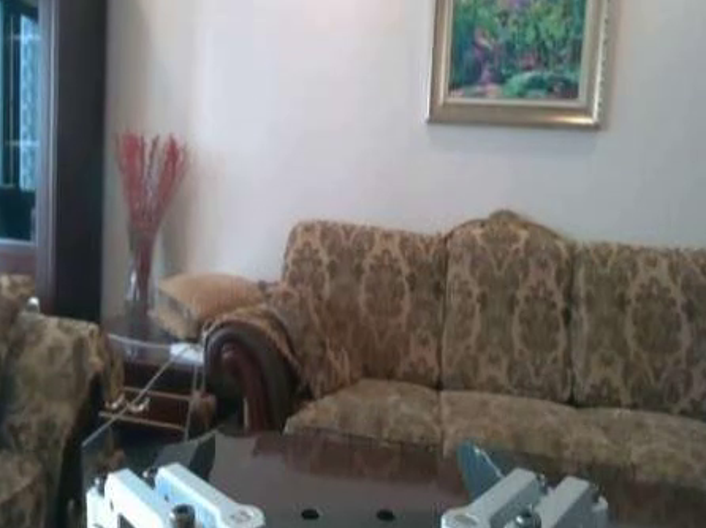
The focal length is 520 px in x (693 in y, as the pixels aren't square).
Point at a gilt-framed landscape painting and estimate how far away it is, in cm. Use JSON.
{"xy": [523, 5], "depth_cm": 246.0}
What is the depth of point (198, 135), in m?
2.84
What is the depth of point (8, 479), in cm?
112.4
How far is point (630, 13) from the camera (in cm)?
238.8
